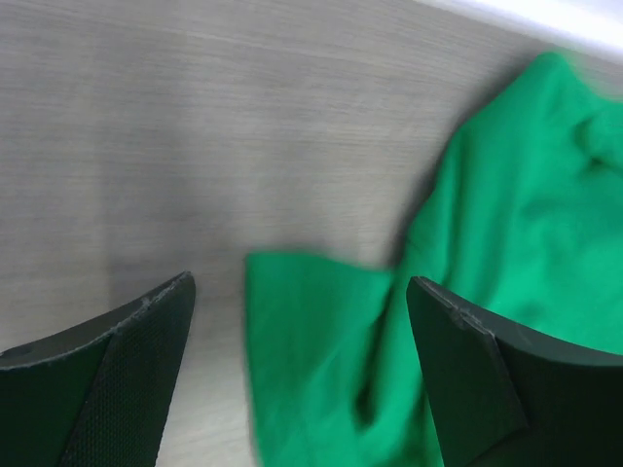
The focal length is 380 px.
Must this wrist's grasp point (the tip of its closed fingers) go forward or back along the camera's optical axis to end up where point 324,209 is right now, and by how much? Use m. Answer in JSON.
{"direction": "forward", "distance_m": 0.030}

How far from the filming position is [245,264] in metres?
0.163

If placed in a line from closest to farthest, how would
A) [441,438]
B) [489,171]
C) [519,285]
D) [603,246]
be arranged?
[441,438], [489,171], [519,285], [603,246]

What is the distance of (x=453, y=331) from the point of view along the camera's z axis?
0.103 m

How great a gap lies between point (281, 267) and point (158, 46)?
101mm

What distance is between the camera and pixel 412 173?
20.3 cm

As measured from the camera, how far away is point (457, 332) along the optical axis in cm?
10.1

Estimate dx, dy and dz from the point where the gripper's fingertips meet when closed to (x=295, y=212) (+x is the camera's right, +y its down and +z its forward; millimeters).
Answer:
(-4, -29, 23)

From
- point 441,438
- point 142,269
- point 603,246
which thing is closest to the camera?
point 441,438

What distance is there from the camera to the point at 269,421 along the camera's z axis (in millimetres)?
166

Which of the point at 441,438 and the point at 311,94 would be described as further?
the point at 311,94

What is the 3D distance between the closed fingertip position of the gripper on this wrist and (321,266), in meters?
0.029

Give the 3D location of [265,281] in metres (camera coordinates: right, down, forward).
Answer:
(-0.020, 0.020, 0.165)

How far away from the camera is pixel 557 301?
247mm

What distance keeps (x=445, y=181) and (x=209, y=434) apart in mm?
165

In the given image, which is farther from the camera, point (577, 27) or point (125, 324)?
point (577, 27)

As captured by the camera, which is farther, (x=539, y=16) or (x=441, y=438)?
(x=539, y=16)

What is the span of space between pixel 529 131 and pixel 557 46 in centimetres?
10.3

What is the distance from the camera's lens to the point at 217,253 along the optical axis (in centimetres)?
15.7

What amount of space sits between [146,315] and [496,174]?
0.181 metres

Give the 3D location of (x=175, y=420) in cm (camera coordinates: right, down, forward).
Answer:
(-5.4, 7.4, 15.1)

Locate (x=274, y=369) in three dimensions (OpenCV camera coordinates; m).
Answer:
(-0.017, 0.058, 0.166)

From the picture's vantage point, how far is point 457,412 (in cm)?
10.1

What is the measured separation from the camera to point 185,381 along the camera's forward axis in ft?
0.499

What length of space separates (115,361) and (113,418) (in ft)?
0.042

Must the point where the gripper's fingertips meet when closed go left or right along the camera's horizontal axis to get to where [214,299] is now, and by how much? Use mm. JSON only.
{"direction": "left", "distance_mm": 37}

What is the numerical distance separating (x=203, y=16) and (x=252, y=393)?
159 millimetres
